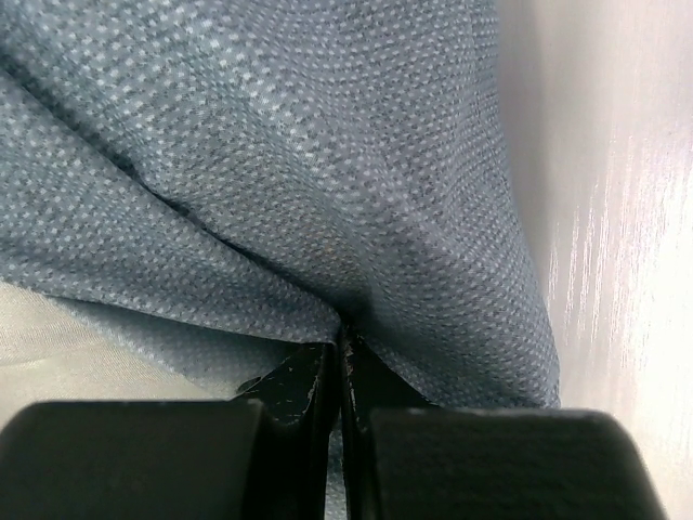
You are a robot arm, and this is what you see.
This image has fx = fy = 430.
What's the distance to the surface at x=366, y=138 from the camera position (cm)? 9.3 centimeters.
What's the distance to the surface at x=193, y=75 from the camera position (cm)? 8.3 centimeters.
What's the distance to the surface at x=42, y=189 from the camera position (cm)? 9.4 centimeters.
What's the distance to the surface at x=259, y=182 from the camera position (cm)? 9.6 centimeters.
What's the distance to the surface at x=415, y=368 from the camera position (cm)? 12.1 centimeters.
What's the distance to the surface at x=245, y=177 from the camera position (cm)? 9.5 centimeters.
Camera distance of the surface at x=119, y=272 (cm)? 9.9 centimeters.
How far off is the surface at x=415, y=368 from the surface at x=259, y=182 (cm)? 6.7 centimeters.
